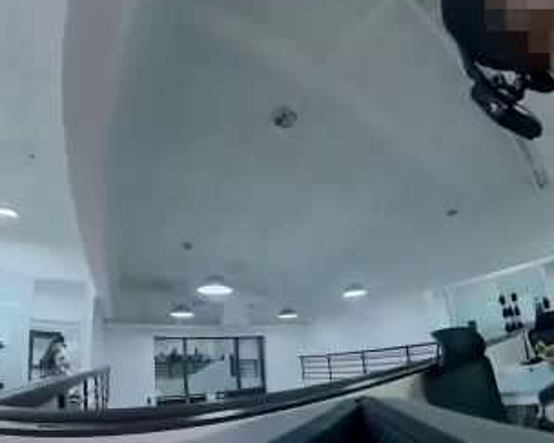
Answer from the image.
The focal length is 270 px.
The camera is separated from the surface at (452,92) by 2.60m.
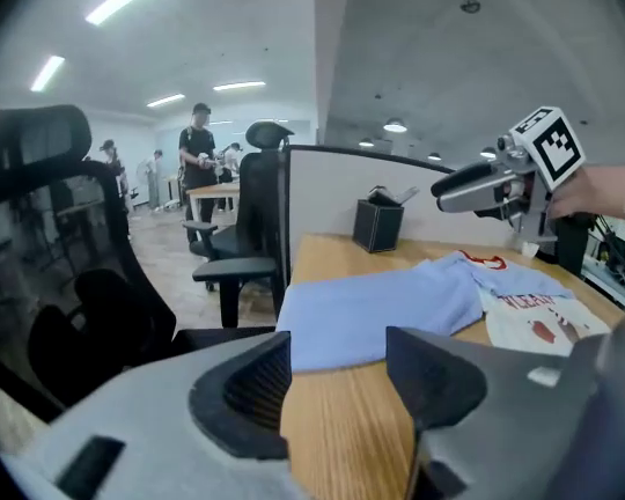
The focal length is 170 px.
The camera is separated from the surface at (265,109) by 3.92m.
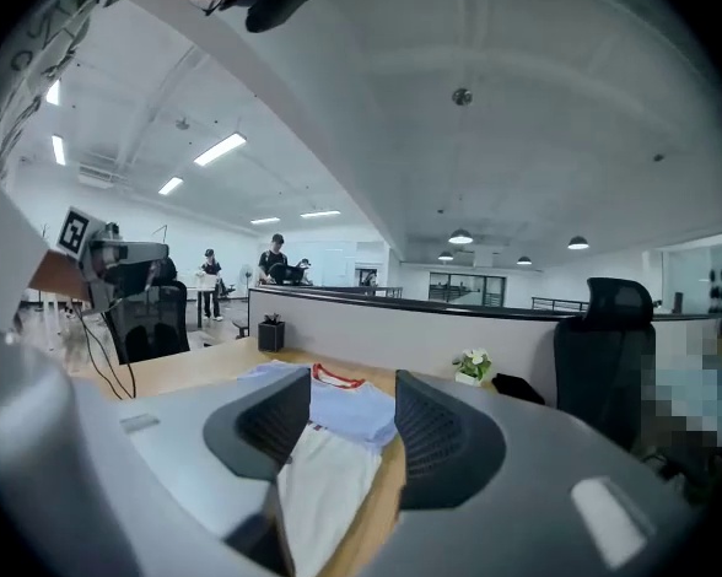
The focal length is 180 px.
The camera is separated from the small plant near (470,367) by 0.48m.
